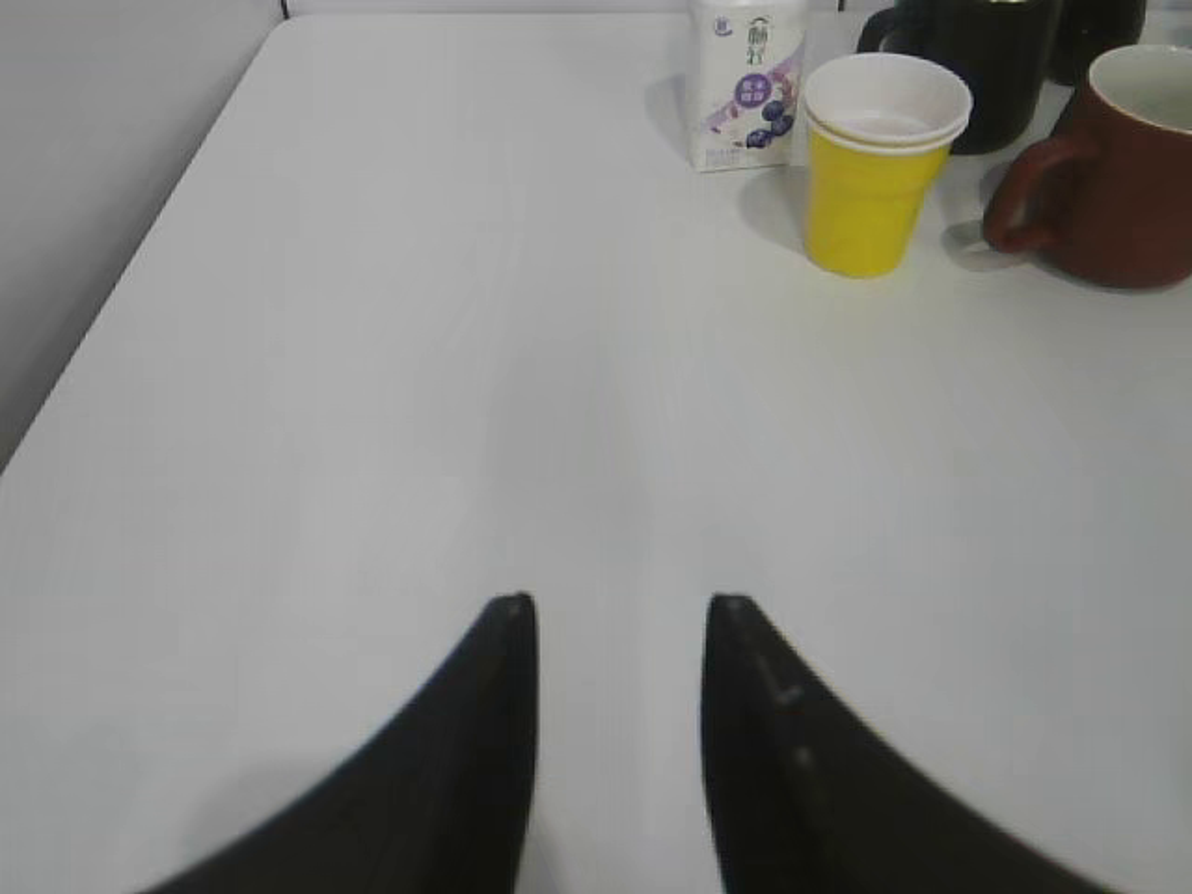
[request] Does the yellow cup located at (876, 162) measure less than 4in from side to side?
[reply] yes
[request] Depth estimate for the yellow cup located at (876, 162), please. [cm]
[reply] 39.3cm
